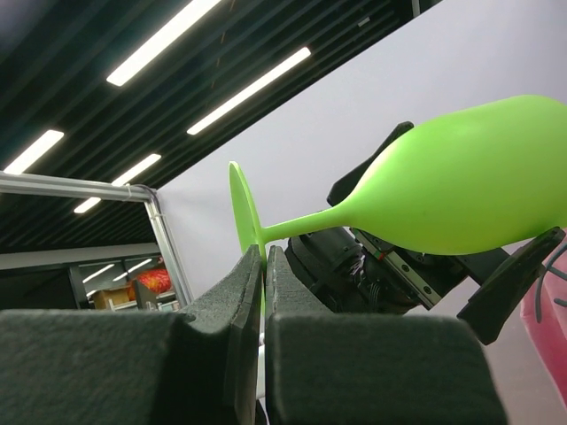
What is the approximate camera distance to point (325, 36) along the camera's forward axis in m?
2.510

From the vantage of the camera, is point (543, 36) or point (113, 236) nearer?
point (543, 36)

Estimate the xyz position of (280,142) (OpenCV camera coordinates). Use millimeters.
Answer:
(-1, -159, 816)

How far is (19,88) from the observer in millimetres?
1817

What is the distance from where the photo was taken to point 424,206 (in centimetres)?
14.0

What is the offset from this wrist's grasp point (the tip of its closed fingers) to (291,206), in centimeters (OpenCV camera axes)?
(3.0, -2.8, 65.3)

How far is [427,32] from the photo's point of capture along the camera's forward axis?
0.684 metres

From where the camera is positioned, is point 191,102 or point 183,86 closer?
point 183,86

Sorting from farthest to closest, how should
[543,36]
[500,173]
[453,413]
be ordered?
[543,36]
[500,173]
[453,413]

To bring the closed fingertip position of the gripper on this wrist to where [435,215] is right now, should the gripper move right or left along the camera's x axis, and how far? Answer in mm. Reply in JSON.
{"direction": "right", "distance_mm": 70}

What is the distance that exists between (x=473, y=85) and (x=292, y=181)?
1.344 ft

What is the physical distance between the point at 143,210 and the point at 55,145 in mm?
1684

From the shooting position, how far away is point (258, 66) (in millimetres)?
2501

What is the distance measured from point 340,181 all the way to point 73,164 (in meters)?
2.920

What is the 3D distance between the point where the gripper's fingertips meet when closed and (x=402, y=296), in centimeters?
16.1

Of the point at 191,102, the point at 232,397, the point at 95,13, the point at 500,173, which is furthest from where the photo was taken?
the point at 191,102

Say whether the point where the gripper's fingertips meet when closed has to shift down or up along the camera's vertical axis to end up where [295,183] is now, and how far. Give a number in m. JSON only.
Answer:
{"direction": "up", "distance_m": 0.081}

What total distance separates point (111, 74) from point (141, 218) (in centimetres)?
246.2

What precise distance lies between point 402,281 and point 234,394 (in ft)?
0.679

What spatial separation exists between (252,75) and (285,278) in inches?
105.61

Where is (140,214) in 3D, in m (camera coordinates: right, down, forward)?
(-1.659, 0.052, 4.058)

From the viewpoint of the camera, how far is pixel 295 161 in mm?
799

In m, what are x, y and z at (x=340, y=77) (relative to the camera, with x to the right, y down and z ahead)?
(0.131, -0.292, 0.756)

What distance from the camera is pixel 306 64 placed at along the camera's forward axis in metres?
2.729

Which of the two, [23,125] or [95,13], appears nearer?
[95,13]

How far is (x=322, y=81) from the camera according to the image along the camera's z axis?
0.773 m

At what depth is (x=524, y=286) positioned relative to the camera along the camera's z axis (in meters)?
0.180
